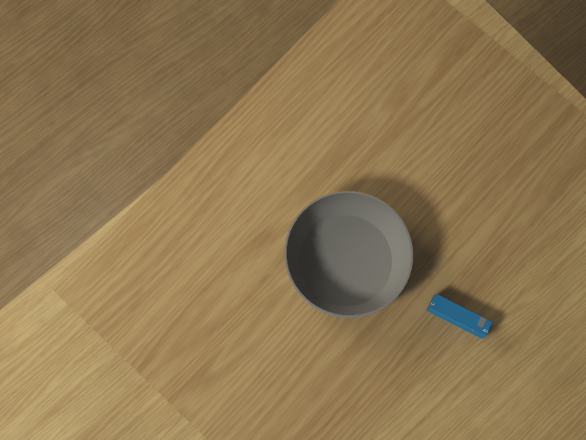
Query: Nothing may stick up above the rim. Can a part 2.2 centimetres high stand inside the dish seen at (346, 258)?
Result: Yep.
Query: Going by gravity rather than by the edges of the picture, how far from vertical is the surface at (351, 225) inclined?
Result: About 90°.
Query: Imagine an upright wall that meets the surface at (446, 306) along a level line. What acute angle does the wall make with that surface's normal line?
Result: About 0°.
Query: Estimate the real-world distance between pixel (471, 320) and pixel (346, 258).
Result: About 15.0 centimetres.
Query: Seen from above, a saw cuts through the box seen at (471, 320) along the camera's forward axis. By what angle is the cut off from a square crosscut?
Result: About 27°.
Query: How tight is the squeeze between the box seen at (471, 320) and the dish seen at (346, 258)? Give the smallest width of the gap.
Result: About 3.7 centimetres.
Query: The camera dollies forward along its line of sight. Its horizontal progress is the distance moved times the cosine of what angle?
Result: About 76°.
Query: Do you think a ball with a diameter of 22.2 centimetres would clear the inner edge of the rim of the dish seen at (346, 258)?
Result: Nope.
